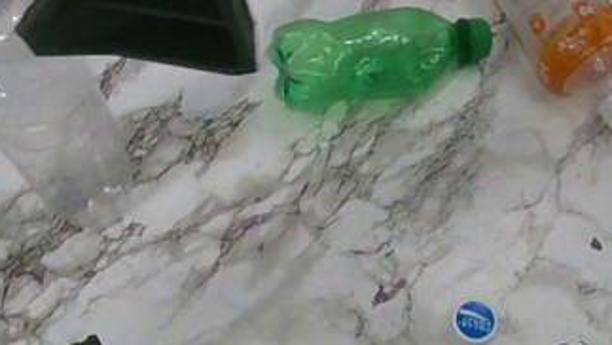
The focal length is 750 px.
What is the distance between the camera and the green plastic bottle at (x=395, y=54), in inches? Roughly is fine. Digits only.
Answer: 20
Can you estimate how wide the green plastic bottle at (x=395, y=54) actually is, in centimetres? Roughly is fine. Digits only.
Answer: 6
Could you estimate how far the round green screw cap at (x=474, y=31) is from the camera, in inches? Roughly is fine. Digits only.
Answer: 21
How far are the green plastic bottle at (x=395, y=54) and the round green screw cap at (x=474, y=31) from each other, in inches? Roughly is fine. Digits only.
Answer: 3
